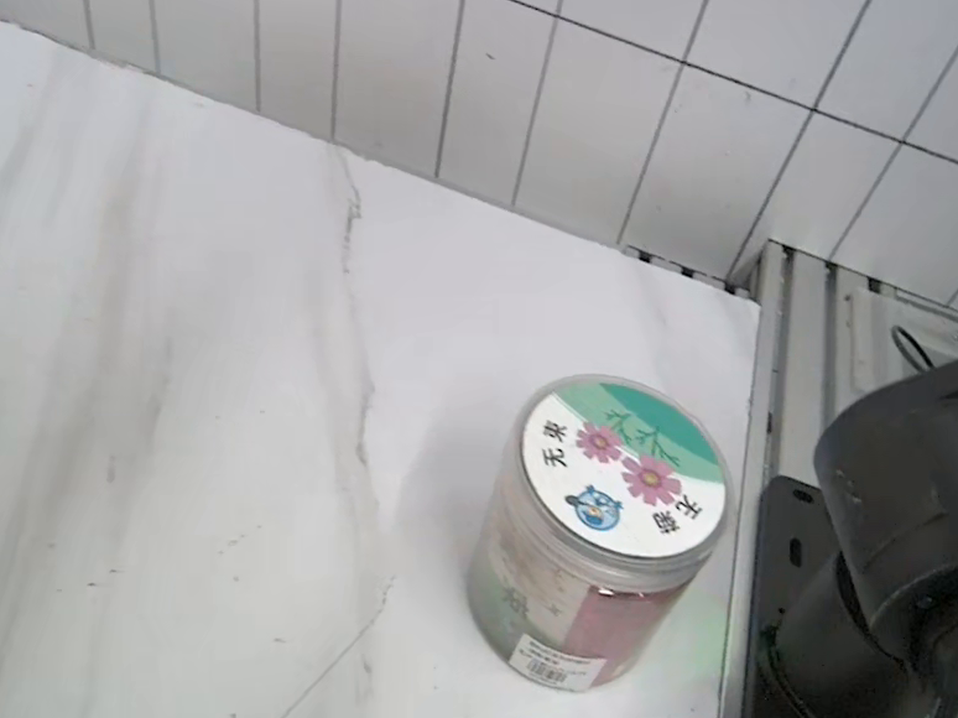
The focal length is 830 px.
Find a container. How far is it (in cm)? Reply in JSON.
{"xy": [593, 541], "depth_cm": 26.6}
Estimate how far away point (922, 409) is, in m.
0.260
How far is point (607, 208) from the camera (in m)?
0.571
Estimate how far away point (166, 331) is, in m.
0.398
